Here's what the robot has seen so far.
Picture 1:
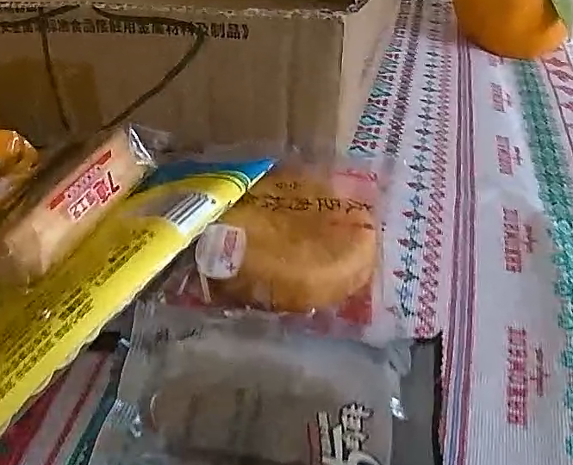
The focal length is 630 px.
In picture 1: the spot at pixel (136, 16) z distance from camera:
22.3 centimeters
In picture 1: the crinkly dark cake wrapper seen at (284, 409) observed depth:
15.1 centimeters
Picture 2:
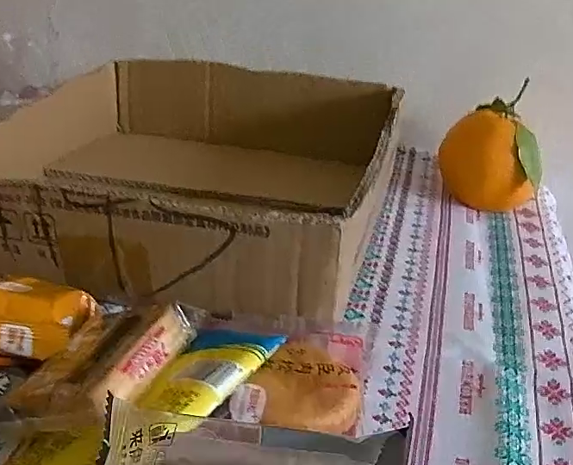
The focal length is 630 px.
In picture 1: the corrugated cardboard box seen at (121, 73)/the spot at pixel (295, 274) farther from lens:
the corrugated cardboard box seen at (121, 73)
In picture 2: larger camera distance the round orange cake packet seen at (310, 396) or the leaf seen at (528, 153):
the leaf
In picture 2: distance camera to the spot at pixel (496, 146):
46.7 centimeters
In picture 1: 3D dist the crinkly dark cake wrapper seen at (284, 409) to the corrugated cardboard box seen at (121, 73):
15.2 centimeters
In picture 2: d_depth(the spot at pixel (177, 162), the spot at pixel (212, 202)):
6.7 centimeters
